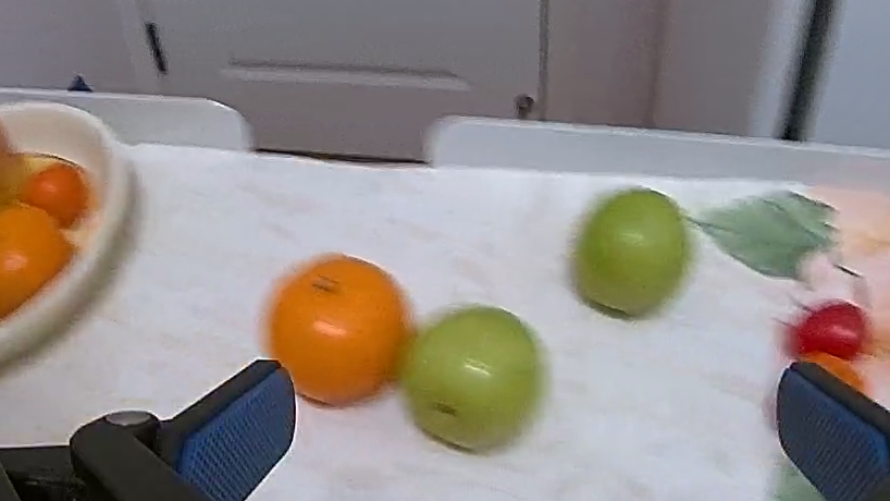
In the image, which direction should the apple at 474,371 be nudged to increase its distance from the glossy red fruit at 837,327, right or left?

left

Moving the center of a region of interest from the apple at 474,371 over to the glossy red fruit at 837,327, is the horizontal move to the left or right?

right

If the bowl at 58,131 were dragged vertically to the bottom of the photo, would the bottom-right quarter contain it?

no

